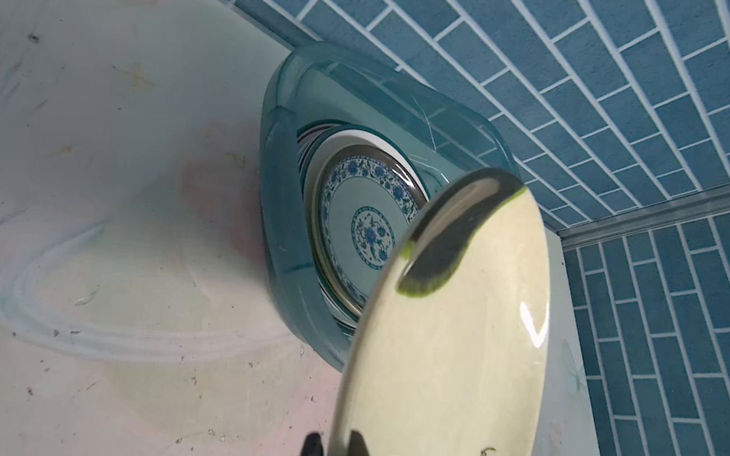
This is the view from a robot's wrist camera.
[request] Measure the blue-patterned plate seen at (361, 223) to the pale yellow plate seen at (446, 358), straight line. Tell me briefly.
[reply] Straight line: 19.5 cm.
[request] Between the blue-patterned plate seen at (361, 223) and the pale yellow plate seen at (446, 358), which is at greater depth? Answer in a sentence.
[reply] The blue-patterned plate is more distant.
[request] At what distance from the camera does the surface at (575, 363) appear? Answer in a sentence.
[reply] It's 70.4 cm away.
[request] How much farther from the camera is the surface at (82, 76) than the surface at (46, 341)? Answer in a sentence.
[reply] The gap is 4.7 cm.
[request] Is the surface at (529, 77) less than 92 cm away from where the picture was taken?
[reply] Yes.
